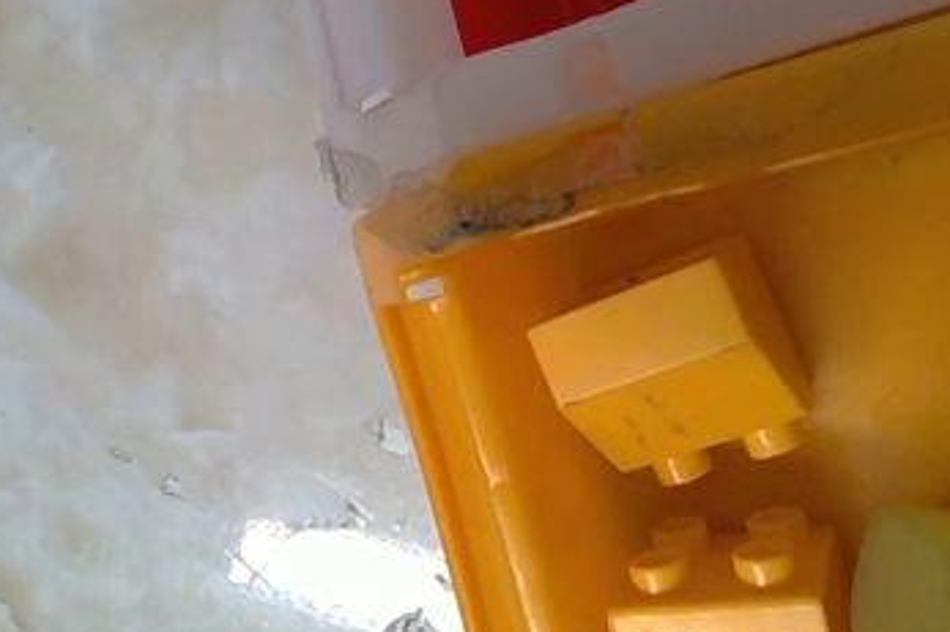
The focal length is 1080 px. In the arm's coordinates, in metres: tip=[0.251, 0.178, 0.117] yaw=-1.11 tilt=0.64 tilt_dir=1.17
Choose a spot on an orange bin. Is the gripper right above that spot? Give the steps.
Orange bin: pixel (442, 395)
Going straight down, the gripper lands at: (620, 403)
Offset right in the picture ~ -0.026 m
Offset up in the picture ~ 0.001 m
Picture right, in the arm's axes = (cos(yaw), sin(yaw)) = (cos(-1.11), sin(-1.11)) = (0.445, -0.896)
Picture up, in the arm's axes = (-sin(yaw), cos(yaw)) = (0.896, 0.445)
Move = offset right * picture right + offset up * picture up = -0.026 * (0.445, -0.896) + 0.001 * (0.896, 0.445) = (-0.011, 0.024) m
Target = tip + move = (0.251, 0.178) + (-0.011, 0.024) = (0.240, 0.202) m
Distance to move = sqrt((-0.011)**2 + 0.024**2) = 0.026 m
Lined up (within 0.02 m)? 0.026 >= 0.02, so no
